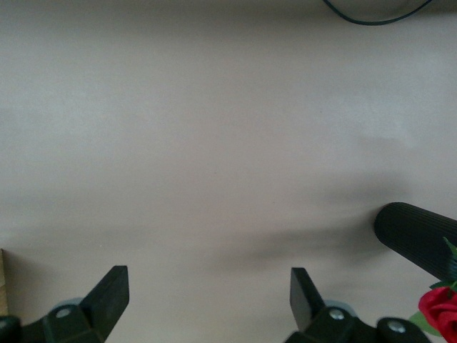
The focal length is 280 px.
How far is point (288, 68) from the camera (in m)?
0.522
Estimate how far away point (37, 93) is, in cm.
51.1
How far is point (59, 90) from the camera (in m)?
0.511
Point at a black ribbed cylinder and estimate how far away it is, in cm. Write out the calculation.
Position in the image: (413, 231)
Edges: (412, 260), (429, 211)
Size in the image = sqrt((429 - 412)^2 + (260 - 211)^2) = 52 px
True size: about 9.0 cm
Depth = focal length * true size / size in the image = 280 * 9.0 / 52 = 48.5 cm
